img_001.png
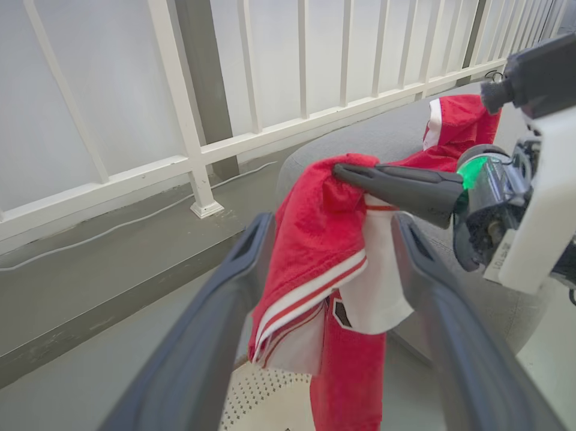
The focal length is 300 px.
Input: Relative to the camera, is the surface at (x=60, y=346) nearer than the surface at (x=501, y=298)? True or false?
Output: false
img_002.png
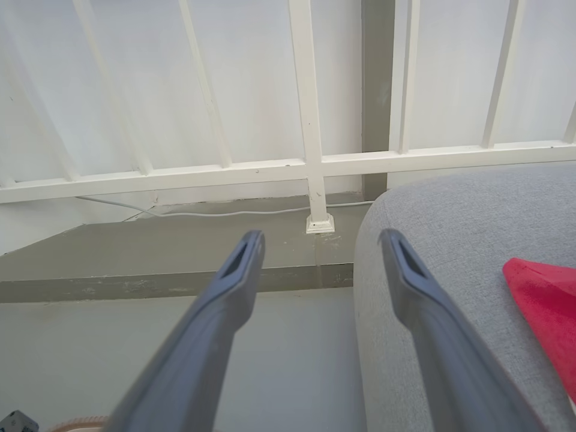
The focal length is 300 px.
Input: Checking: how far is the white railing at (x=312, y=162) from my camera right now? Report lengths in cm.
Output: 66.2 cm
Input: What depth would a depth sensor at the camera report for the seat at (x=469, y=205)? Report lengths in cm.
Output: 29.4 cm
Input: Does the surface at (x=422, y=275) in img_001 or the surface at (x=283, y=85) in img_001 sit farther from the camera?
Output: the surface at (x=283, y=85) in img_001
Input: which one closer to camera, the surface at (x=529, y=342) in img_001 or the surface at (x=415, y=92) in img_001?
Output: the surface at (x=529, y=342) in img_001
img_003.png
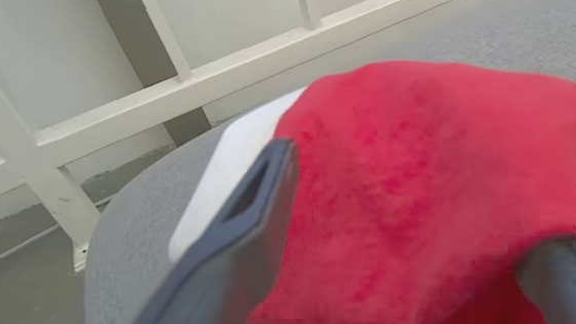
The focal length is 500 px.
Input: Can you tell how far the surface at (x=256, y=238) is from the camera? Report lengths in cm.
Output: 8.8 cm
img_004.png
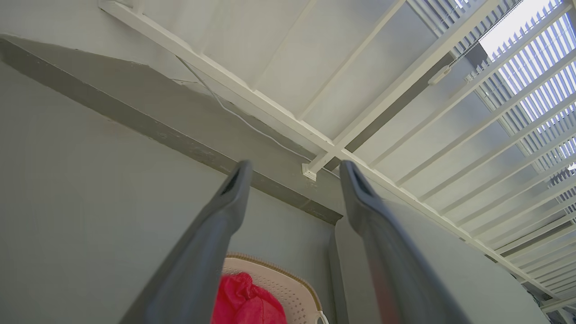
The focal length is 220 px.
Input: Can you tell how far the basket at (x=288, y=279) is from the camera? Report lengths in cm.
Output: 50.2 cm
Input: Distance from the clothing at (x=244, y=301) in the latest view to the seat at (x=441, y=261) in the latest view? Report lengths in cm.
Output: 49.3 cm
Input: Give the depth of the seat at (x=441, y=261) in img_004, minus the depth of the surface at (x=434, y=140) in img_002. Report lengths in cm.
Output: -28.4 cm
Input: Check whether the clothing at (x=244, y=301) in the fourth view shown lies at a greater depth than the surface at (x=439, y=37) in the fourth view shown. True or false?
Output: false
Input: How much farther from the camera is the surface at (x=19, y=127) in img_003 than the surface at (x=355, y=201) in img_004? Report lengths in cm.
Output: 58.1 cm
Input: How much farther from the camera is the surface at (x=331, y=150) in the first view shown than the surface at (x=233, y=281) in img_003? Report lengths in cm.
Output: 51.8 cm
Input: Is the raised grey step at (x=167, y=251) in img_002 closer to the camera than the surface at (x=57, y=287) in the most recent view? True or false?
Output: false
